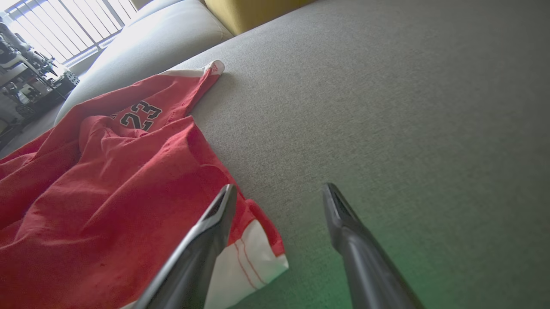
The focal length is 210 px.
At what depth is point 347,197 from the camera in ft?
0.392

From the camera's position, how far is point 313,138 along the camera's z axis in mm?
148

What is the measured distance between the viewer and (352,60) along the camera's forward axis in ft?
0.638

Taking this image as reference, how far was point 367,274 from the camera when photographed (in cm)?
6.1

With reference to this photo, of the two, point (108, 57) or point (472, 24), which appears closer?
point (472, 24)

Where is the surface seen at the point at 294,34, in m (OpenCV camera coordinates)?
(0.025, -0.154, 0.275)

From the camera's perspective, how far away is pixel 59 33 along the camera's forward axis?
7.975 feet

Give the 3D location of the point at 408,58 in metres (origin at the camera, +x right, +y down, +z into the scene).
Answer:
(0.110, -0.079, 0.173)

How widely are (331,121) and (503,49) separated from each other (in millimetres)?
145

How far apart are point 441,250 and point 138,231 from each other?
15.7cm

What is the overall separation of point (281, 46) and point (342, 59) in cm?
9.2

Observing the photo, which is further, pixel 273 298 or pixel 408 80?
pixel 408 80

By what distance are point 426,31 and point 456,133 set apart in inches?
4.97

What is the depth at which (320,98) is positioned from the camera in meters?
0.172

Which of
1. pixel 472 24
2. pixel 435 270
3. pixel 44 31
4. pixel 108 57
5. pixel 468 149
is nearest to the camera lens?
pixel 435 270

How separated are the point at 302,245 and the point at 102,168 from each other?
15.1 cm

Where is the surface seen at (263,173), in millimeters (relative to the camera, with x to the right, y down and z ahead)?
(-8, 13, 142)

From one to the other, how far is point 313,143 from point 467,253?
9.5 centimetres

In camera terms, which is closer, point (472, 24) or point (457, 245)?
point (457, 245)

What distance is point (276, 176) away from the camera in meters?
0.138

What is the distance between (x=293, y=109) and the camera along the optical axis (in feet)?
0.569

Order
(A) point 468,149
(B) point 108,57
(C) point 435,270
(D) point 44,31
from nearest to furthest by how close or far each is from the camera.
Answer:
(C) point 435,270, (A) point 468,149, (B) point 108,57, (D) point 44,31

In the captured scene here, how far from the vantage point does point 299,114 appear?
0.548ft
